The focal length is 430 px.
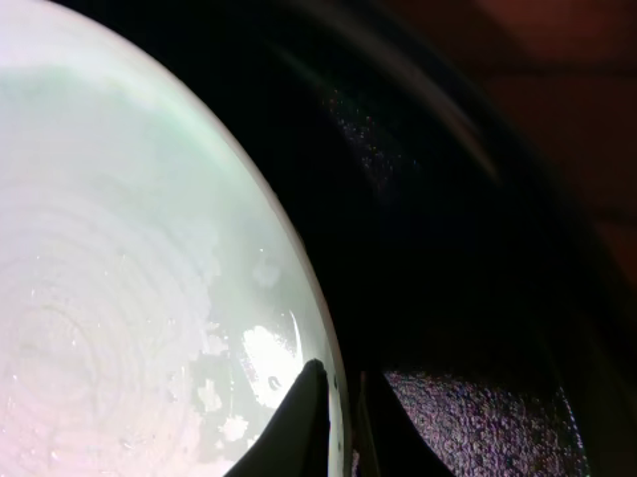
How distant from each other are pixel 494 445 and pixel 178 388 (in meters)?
0.083

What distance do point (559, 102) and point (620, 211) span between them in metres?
0.026

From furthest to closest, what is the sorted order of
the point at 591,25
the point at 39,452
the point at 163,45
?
1. the point at 39,452
2. the point at 163,45
3. the point at 591,25

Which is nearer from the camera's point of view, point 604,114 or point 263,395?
point 604,114

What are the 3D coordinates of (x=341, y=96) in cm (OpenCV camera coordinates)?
(0.5, -3.3, 9.8)

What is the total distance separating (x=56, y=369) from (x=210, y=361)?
0.173 ft

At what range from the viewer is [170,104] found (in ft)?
0.356

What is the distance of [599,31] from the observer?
83 mm

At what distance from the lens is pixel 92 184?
0.388ft

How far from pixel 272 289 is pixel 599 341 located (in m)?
0.075

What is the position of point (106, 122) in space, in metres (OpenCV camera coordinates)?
(-0.055, -0.030, 0.114)

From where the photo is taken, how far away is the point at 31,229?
0.411 feet

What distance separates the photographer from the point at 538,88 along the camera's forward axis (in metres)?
0.088

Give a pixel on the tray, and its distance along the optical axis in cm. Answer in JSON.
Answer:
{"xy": [483, 252], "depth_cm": 9.4}

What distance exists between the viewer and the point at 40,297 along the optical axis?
5.08 inches

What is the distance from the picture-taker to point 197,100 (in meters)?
0.108

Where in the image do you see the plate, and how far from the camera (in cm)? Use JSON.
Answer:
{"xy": [85, 239], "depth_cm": 12.1}

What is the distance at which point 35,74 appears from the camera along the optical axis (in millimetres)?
118
